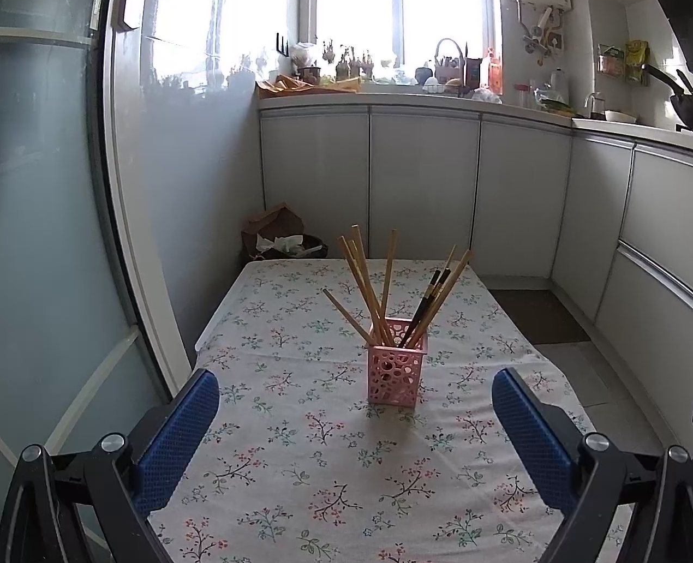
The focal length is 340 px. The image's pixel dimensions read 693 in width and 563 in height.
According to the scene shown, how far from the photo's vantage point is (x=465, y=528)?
0.266 metres

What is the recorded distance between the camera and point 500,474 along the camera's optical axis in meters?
0.323

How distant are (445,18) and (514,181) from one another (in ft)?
3.618

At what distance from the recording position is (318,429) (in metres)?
0.410

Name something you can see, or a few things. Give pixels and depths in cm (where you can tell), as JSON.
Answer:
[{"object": "floral tablecloth", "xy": [303, 495], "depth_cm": 31.7}, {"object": "pink perforated holder", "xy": [396, 371], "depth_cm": 41.9}, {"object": "glass sliding door", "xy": [30, 250]}]

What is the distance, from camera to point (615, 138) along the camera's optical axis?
2.456ft

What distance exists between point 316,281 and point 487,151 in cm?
81.3

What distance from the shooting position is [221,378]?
0.489 meters

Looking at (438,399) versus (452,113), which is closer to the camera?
(438,399)

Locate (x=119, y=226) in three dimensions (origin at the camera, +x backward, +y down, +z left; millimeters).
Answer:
(-329, -65, 269)

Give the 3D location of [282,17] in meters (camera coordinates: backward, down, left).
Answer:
(-1.199, -1.235, 0.311)

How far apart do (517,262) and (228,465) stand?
1303 mm

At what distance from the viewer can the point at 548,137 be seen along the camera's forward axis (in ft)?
3.394

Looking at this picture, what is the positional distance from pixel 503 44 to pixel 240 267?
5.524 feet

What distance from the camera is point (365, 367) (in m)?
0.518

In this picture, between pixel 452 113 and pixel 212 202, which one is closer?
pixel 212 202

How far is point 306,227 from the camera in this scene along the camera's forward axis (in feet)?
4.178

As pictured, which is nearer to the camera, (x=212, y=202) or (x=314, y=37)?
(x=212, y=202)
